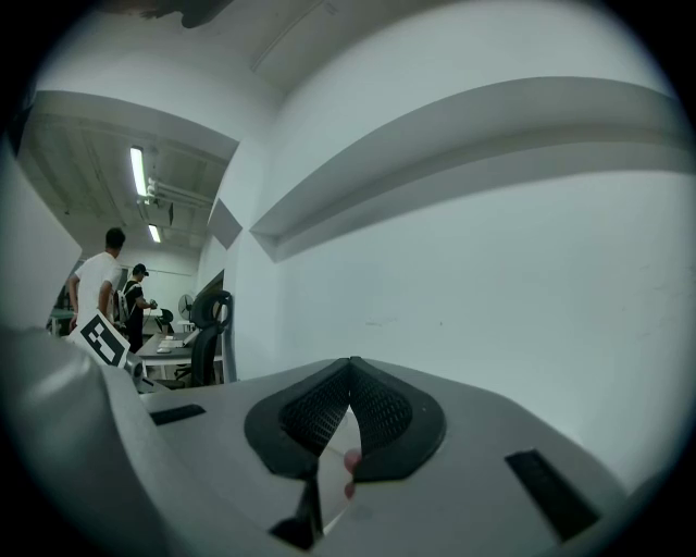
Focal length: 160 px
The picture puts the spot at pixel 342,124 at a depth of 37.9 centimetres.
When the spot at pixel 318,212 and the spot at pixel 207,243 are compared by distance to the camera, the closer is the spot at pixel 318,212.
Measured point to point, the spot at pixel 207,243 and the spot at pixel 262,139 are 312.3 centimetres apart.
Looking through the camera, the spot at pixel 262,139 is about 81.3 centimetres away.
